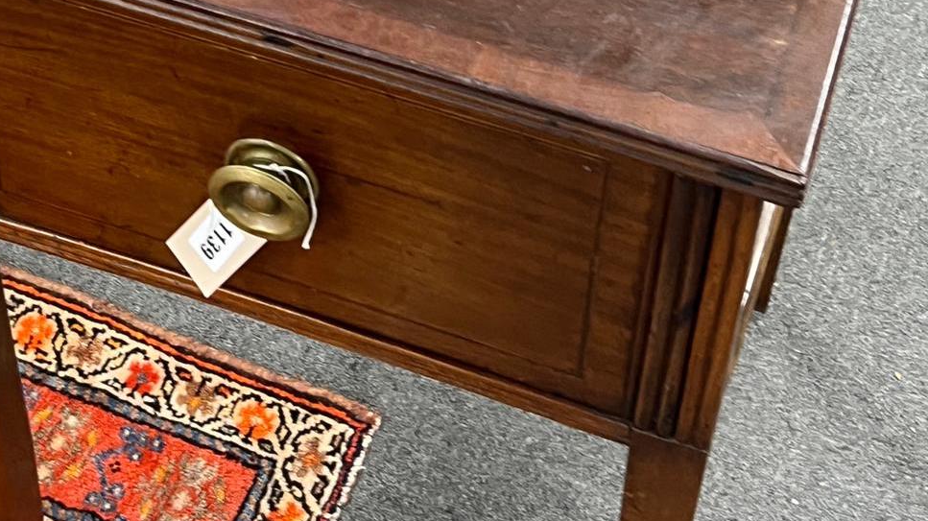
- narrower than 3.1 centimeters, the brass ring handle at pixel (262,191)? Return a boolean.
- False
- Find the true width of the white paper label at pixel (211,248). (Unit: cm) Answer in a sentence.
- The white paper label at pixel (211,248) is roughly 3 centimeters across.
